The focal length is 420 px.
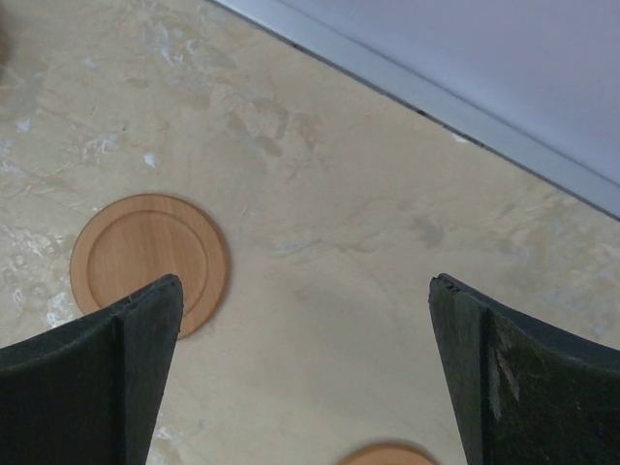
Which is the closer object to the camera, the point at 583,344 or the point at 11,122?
the point at 583,344

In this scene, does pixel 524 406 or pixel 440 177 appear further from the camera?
pixel 440 177

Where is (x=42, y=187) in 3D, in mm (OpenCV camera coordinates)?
(-159, -27, 248)

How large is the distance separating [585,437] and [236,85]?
25.6 cm

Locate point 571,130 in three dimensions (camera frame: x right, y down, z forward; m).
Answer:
(0.179, -0.070, 0.287)

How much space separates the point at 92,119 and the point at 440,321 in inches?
9.15

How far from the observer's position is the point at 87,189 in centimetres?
25.2

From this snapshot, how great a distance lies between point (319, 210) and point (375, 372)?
109 mm

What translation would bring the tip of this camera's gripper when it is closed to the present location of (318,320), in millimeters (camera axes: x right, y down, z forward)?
(7, 37, 114)

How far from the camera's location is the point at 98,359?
8.9cm

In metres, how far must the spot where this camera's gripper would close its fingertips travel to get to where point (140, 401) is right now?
0.064

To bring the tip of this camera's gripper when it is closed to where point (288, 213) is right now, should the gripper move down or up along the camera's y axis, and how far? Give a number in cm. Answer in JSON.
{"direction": "up", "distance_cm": 3.0}

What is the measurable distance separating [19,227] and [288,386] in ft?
0.609

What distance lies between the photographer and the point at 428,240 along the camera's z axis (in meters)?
0.278

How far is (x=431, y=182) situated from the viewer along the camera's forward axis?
28.1 cm

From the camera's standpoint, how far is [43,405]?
7.1cm

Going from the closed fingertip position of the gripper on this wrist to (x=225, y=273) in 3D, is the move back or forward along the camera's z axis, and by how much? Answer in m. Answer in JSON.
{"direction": "forward", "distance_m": 0.104}

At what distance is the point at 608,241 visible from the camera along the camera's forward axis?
11.65 inches

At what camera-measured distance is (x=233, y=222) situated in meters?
0.262

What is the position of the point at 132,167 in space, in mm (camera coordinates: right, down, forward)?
(-108, -40, 256)

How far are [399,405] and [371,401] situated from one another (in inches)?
0.74

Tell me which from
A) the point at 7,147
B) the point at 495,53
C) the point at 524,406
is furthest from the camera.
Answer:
the point at 495,53

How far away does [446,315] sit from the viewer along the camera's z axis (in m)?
0.131

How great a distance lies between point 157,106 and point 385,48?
155 mm

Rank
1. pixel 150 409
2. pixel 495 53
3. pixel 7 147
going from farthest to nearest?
pixel 495 53 > pixel 7 147 > pixel 150 409

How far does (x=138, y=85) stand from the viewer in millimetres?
261

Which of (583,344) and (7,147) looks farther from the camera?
(7,147)
